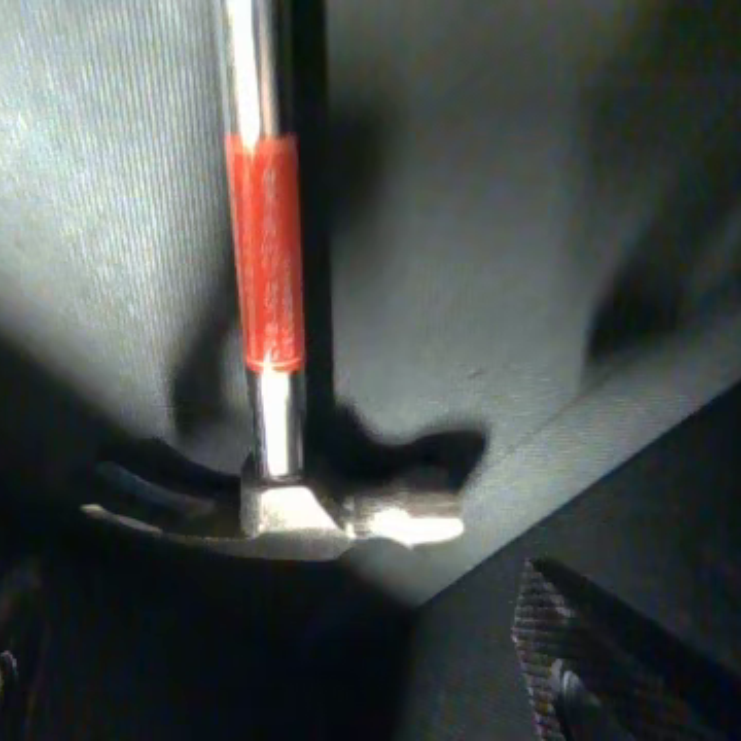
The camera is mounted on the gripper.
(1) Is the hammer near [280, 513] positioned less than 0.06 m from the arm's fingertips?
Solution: Yes.
